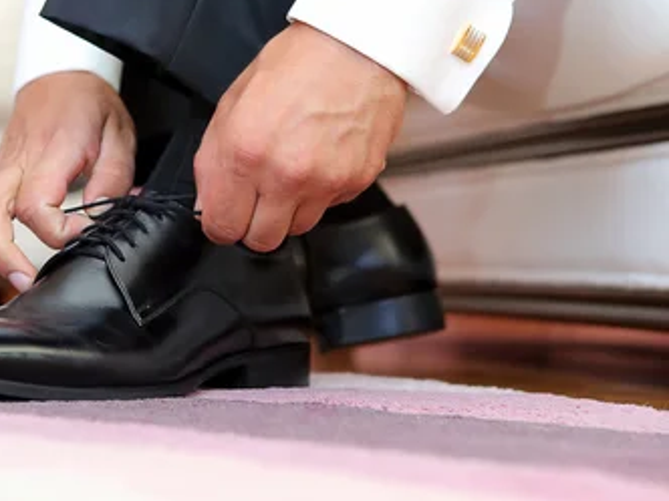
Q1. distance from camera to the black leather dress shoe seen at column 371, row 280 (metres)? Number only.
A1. 1.41

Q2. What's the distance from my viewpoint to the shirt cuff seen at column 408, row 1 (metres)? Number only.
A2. 1.19

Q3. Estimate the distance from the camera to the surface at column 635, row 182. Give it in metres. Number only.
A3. 1.51

